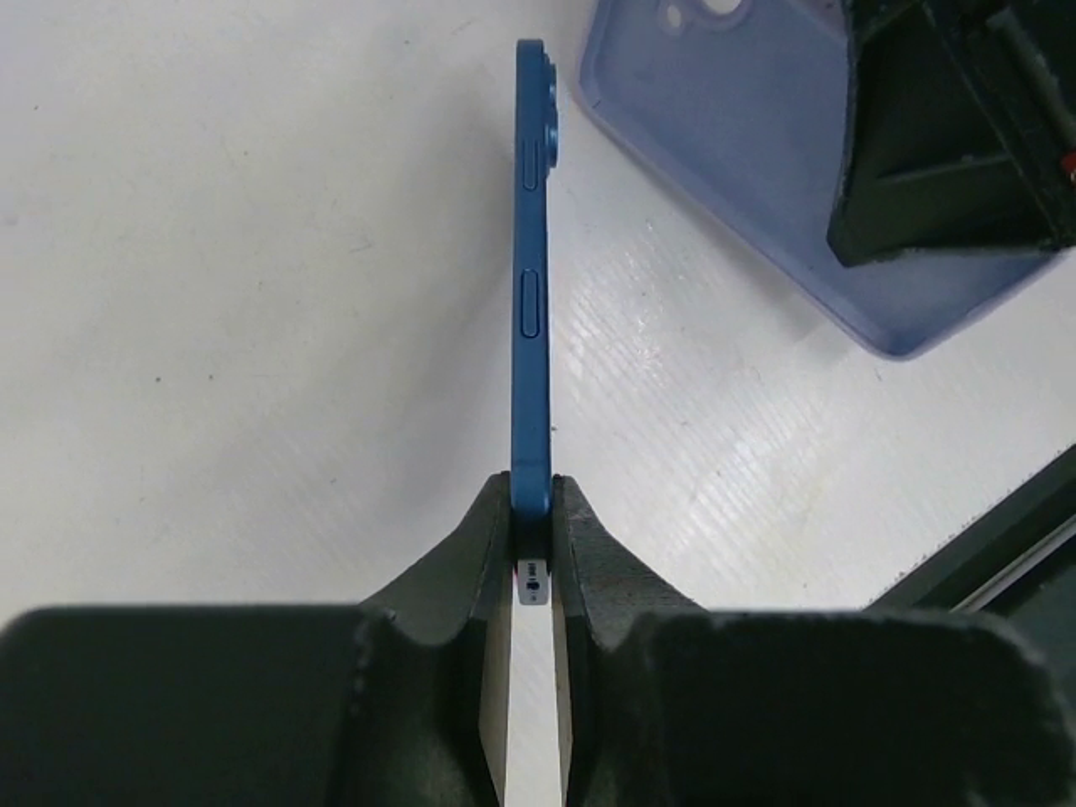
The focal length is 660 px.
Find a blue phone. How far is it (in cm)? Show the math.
Position in the image: (535, 74)
Opposite edges: (529, 604), (537, 41)
Size in pixels = sqrt((537 - 529)**2 + (604 - 41)**2) = 563 px
Real size ~ 13.3 cm
Depth = focal length * real size / size in pixels = 660 * 13.3 / 563 = 15.6 cm
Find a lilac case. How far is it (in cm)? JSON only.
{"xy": [727, 100], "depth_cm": 22.5}
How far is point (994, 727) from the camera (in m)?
0.030
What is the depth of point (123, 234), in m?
0.224
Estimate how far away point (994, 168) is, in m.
0.144
